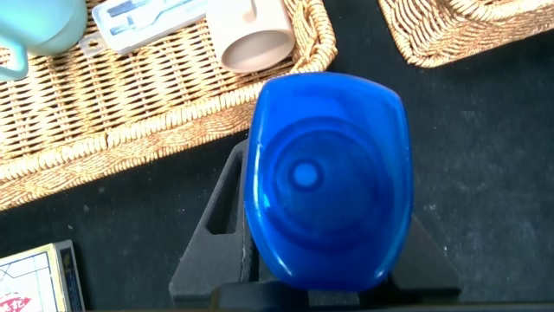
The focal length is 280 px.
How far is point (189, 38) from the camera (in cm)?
22.1
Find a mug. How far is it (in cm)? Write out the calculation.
Position in the image: (248, 22)
Endpoints: (211, 36), (293, 36)
Span in the image = 293 - 211 = 82 px
Physical span: about 5.4 cm
Distance from the camera = focal length * physical span / span in the image = 280 * 5.4 / 82 = 18.4 cm
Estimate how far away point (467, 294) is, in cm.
20.4
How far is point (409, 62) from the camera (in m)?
0.23
